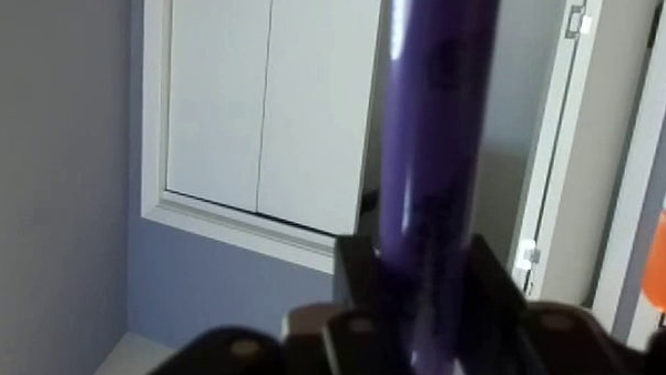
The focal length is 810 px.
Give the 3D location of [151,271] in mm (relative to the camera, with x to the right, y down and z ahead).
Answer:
(-634, 292, 2789)

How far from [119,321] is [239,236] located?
607mm

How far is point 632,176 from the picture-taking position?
2.19m

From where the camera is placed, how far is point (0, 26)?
202.2 centimetres

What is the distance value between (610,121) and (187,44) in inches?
50.12

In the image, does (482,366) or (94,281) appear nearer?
(482,366)

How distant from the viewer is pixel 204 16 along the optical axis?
2.51 meters

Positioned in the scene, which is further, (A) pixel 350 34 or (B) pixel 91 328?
(B) pixel 91 328

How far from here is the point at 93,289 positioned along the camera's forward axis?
8.696 ft

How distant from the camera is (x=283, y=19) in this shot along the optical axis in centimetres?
242.4

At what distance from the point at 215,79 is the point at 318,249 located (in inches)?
24.67

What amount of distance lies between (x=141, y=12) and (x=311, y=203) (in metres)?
0.81

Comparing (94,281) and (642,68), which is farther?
(94,281)

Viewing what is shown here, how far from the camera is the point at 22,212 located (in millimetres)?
2240

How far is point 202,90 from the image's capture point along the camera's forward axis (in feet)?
8.45

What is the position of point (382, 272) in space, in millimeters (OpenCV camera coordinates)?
(9, 15, 147)

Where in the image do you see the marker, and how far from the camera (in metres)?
(446, 24), 0.124 metres

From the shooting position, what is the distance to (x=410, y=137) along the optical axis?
0.13m
